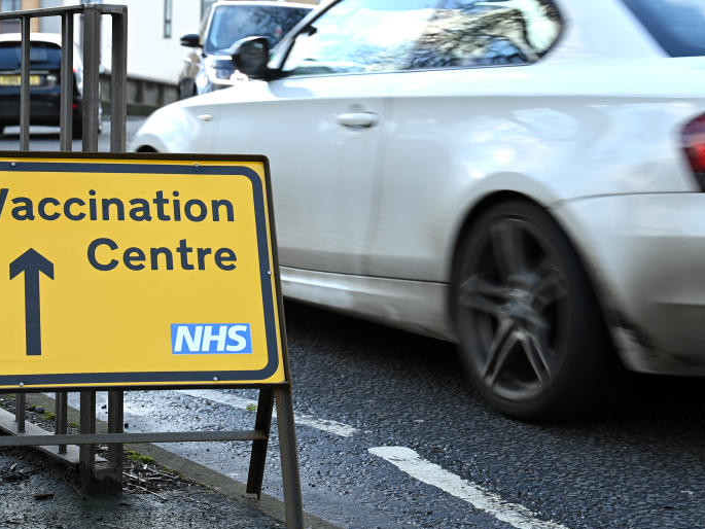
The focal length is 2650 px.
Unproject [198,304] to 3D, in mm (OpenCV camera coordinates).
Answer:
(-368, 95, 6317)

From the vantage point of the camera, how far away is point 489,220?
28.0ft

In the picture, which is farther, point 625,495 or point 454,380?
point 454,380

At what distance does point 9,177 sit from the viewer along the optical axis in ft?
20.5

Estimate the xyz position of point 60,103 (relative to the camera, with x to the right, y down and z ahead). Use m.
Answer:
(-0.78, -0.43, 7.04)

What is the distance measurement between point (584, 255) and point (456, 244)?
3.76ft

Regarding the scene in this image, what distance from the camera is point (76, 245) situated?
246 inches

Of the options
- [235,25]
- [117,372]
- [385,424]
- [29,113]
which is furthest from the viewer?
[235,25]

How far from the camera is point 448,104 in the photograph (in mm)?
8962

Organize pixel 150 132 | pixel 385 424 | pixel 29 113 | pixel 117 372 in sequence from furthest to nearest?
pixel 150 132 > pixel 385 424 > pixel 29 113 > pixel 117 372

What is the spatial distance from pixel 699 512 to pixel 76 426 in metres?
2.22

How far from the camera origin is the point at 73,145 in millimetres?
7062

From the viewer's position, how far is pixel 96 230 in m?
6.30

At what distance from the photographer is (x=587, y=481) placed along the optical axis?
7.37 metres

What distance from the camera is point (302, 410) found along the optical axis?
8989 millimetres

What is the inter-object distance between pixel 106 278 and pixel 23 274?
0.22m

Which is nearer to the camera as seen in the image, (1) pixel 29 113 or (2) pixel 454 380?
(1) pixel 29 113

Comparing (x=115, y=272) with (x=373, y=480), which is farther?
(x=373, y=480)

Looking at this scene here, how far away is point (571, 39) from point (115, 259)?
2.65 meters

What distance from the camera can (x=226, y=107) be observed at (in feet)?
37.6

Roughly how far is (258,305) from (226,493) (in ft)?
2.33

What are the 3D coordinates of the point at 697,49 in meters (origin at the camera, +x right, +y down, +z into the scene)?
(1.05, -0.65, 8.05)

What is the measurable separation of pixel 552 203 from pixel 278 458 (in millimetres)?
1118
